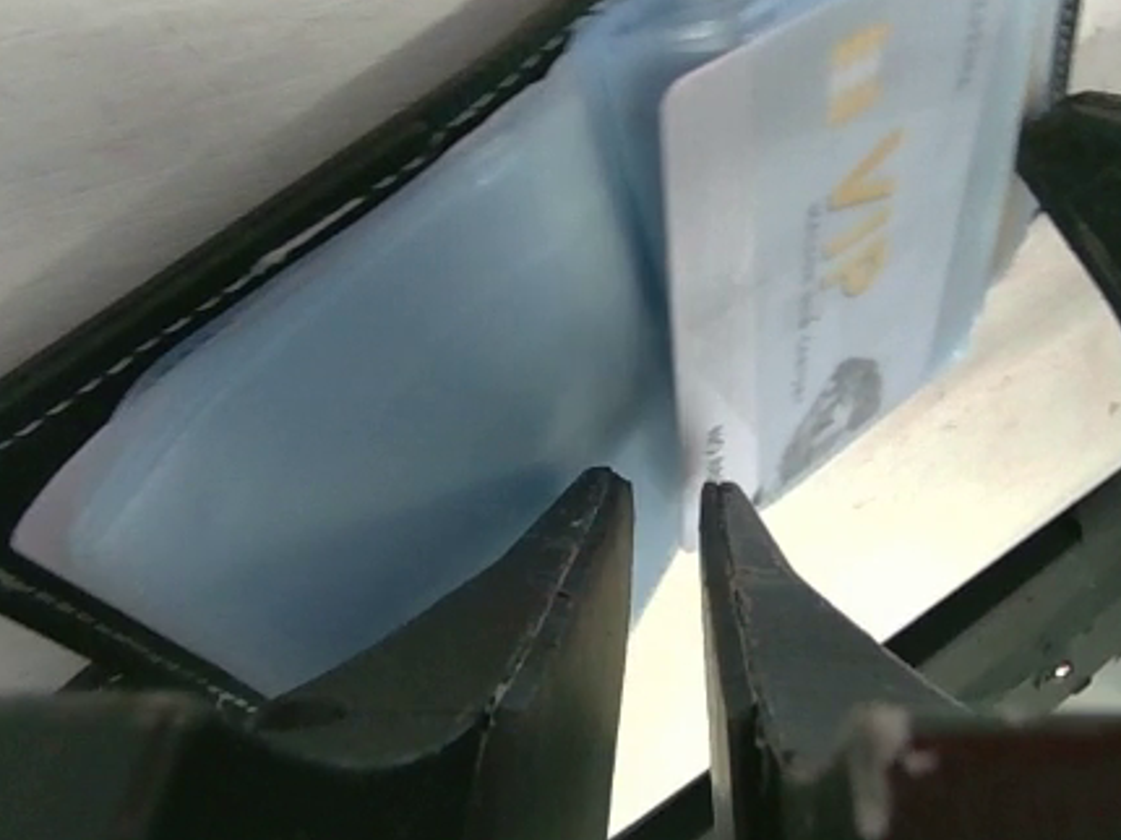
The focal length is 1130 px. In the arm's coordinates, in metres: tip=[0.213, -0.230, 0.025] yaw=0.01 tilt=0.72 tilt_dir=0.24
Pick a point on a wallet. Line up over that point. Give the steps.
Wallet: at (634, 267)
Spot straight below the gripper: (628, 468)
Gap right in the image ≈ 0.002 m
Gap up in the image ≈ 0.033 m
Image right, in the arm's axes = (cos(yaw), sin(yaw)) = (cos(0.01), sin(0.01)) = (1.000, 0.010)
Image up, in the arm's axes = (-sin(yaw), cos(yaw)) = (-0.010, 1.000)
Move = gap right * image right + gap up * image up = 0.002 * (1.000, 0.010) + 0.033 * (-0.010, 1.000) = (0.002, 0.033) m
Goal = tip + move = (0.213, -0.230) + (0.002, 0.033) = (0.215, -0.197) m
Length of the move = sqrt(0.002^2 + 0.033^2) = 0.033 m
Lined up to begin with (within 0.02 m)? 0.033 >= 0.02, so no
